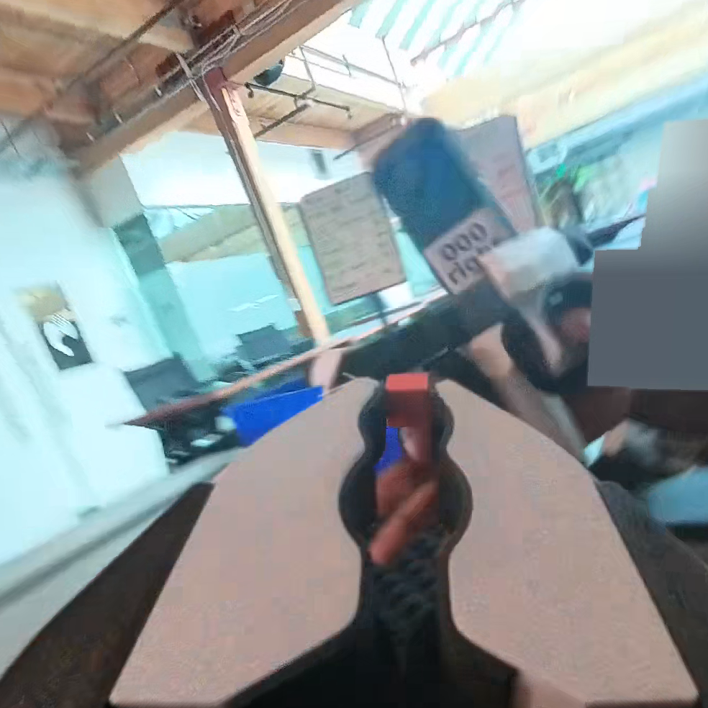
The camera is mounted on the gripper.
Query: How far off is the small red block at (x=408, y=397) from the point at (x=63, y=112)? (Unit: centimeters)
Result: 618.9 centimeters
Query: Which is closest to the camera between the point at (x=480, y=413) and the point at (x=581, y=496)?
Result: The point at (x=581, y=496)
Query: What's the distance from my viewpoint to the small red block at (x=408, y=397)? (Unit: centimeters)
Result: 12.9 centimeters
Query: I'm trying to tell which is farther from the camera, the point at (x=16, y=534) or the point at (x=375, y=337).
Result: The point at (x=16, y=534)
